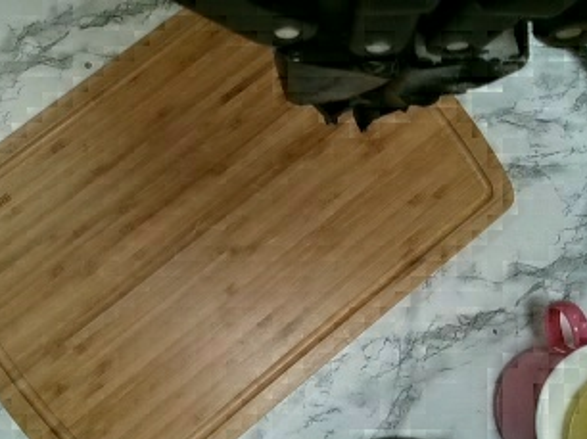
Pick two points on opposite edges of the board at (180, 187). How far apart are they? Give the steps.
Actual size ≈ 29.4 cm
Opposite edges: (95, 73), (317, 369)
Size in pixels = √((317 − 95)² + (369 − 73)²) = 370 px
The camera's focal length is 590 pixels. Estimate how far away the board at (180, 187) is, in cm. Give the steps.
Distance = focal length × actual size ÷ size in pixels = 590 × 29.4 ÷ 370 = 46.9 cm
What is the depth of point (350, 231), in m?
0.463
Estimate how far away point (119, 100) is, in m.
0.479
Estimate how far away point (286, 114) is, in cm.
47.7
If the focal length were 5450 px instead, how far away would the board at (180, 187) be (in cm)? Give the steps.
Distance = focal length × actual size ÷ size in pixels = 5450 × 29.4 ÷ 370 = 433.1 cm
